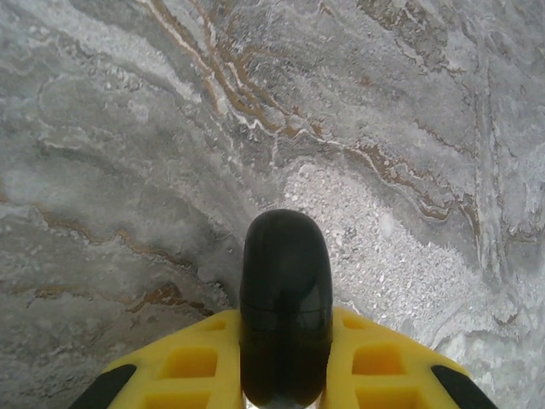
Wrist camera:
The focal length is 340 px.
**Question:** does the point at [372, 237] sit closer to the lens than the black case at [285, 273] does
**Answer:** no

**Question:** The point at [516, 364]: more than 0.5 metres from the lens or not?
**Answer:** no

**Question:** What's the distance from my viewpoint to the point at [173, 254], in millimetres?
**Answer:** 104 millimetres

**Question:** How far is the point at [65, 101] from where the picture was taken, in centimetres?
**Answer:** 9.2 centimetres

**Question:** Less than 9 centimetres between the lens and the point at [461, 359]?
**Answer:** no

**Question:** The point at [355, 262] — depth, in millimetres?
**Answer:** 152 millimetres

